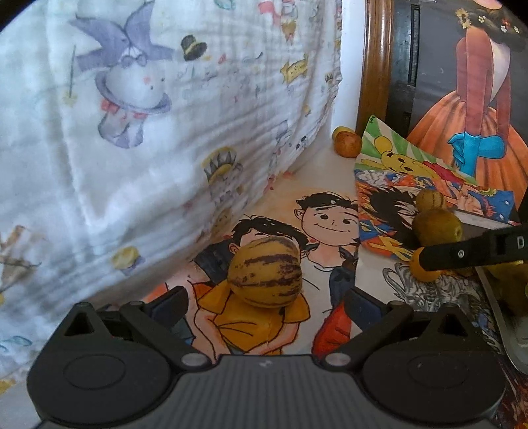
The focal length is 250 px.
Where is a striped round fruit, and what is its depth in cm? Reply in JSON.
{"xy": [264, 276], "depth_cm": 14.6}
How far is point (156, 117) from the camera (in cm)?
9.2
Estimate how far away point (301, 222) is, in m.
0.28
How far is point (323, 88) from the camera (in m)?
0.33
